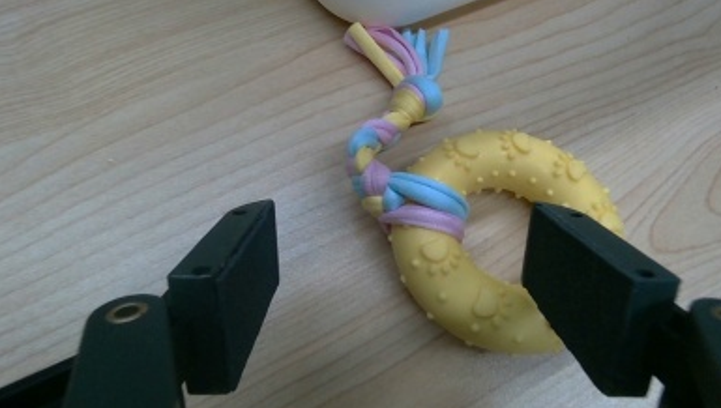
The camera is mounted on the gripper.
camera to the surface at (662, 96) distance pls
16.3 centimetres from the camera.
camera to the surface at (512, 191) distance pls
13.5 centimetres from the camera.
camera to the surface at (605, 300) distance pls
6.9 centimetres from the camera.
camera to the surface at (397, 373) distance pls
11.5 centimetres from the camera.
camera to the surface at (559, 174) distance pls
12.1 centimetres from the camera.
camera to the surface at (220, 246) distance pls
7.5 centimetres from the camera.
